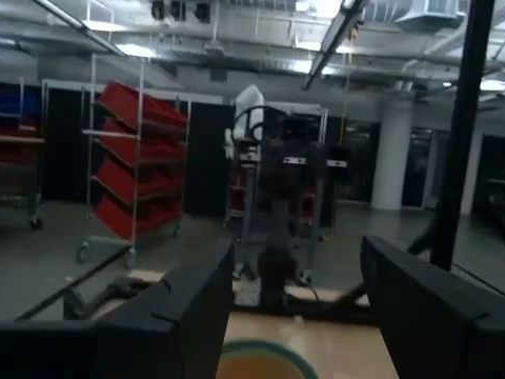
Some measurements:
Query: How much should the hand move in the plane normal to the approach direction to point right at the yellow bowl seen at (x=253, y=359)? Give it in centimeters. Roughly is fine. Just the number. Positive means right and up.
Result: [-3, -30]
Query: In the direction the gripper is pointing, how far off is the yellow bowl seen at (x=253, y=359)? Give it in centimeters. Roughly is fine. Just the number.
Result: 25
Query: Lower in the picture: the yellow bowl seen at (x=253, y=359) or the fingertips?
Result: the yellow bowl seen at (x=253, y=359)
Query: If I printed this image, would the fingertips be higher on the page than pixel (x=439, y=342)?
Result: yes
